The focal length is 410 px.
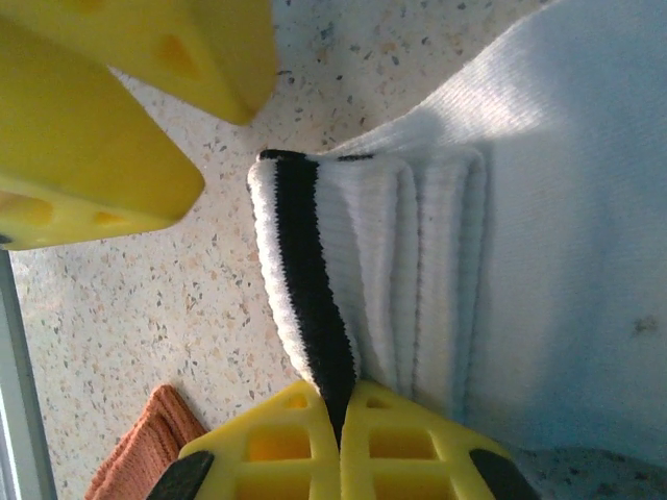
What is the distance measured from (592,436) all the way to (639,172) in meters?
0.051

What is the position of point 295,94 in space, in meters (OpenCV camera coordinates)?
(-0.011, -0.046, 0.116)

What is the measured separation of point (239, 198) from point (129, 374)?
91 millimetres

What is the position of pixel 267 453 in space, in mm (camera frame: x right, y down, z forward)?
(-12, 35, 72)

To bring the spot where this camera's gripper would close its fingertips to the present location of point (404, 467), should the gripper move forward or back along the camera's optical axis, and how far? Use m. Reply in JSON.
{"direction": "back", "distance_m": 0.035}

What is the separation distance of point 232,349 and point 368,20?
0.342ft

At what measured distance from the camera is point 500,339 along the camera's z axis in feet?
0.270

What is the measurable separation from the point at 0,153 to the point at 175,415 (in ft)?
0.337

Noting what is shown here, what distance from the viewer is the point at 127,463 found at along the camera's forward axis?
0.465 feet

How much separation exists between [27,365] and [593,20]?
0.270 m

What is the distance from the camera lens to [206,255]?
0.450 feet

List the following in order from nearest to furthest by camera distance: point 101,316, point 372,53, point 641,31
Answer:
point 641,31 < point 372,53 < point 101,316

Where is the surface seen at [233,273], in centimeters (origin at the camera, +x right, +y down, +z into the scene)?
(-3.2, 0.6, 13.1)

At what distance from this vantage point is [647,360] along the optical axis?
0.072 m

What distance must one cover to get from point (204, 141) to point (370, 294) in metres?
0.085

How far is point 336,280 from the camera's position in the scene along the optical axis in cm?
8.6

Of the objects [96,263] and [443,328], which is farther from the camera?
[96,263]

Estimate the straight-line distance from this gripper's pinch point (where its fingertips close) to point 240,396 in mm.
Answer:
52

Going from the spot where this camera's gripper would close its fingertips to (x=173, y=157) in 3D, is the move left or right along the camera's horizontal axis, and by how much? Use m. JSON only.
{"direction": "left", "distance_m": 0.037}

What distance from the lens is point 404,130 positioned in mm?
91

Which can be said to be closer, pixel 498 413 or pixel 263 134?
pixel 498 413

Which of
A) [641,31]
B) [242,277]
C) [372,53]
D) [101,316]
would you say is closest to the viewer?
[641,31]

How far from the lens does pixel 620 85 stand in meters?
0.071

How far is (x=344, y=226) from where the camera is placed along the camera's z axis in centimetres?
8.6

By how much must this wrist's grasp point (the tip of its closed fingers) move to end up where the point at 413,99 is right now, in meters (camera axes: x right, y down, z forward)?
(0.018, -0.072, 0.006)

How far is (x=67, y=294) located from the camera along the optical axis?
7.26 inches

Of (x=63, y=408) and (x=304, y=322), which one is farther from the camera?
(x=63, y=408)
